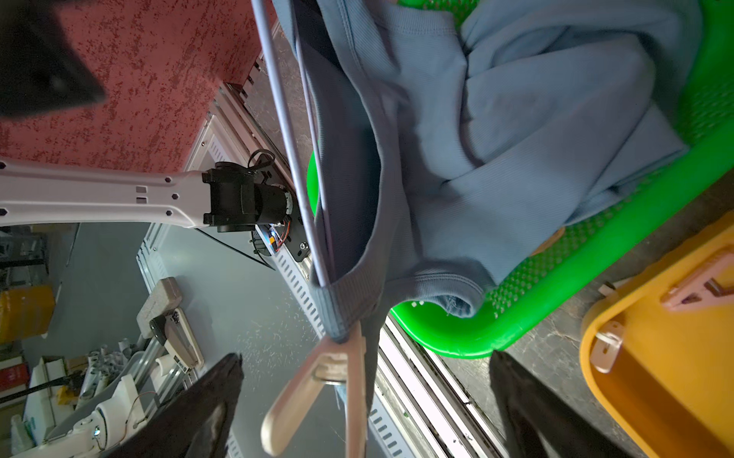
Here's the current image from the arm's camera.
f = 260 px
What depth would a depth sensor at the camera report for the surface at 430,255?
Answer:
Around 25.2 centimetres
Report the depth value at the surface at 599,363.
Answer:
Around 21.3 centimetres
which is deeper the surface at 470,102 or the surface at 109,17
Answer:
The surface at 109,17
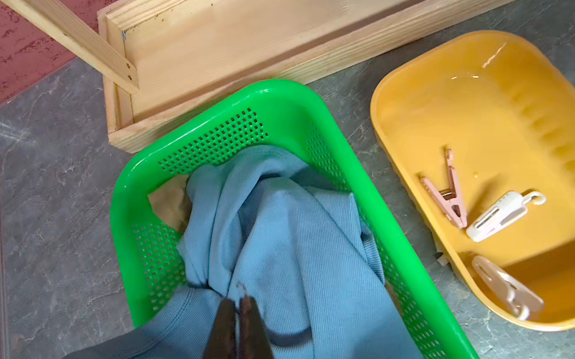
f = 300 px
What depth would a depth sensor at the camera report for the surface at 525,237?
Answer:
Around 35.5 centimetres
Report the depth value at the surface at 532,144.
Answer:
Around 36.7 centimetres
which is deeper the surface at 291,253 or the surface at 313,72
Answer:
The surface at 313,72
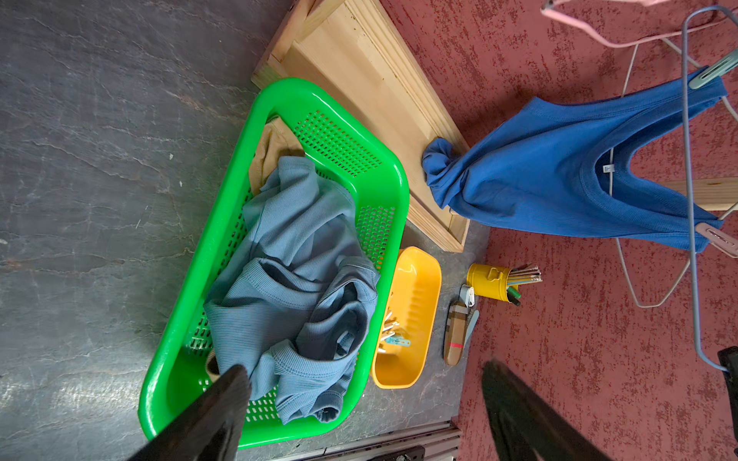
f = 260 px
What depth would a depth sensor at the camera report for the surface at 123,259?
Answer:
Around 26.9 centimetres
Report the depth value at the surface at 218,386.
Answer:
Around 8.0 centimetres
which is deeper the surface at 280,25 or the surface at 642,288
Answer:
The surface at 642,288
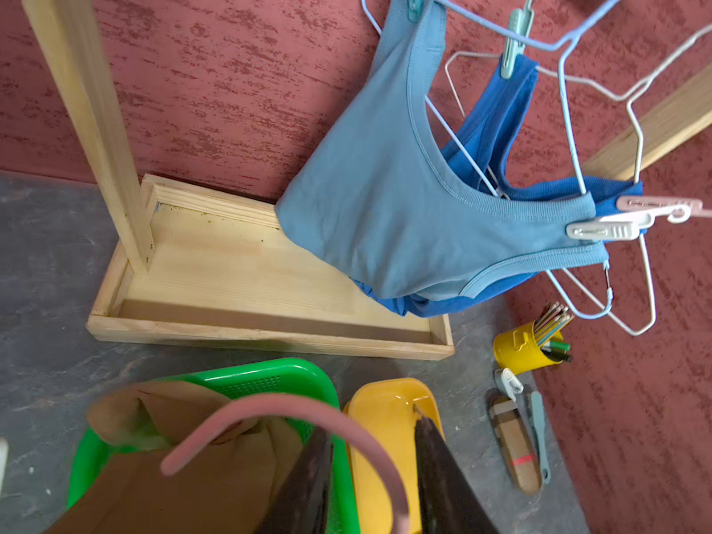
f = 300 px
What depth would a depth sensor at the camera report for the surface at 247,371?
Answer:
Around 38.7 centimetres
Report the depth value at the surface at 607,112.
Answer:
Around 51.8 centimetres
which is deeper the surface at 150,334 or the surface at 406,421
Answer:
The surface at 406,421
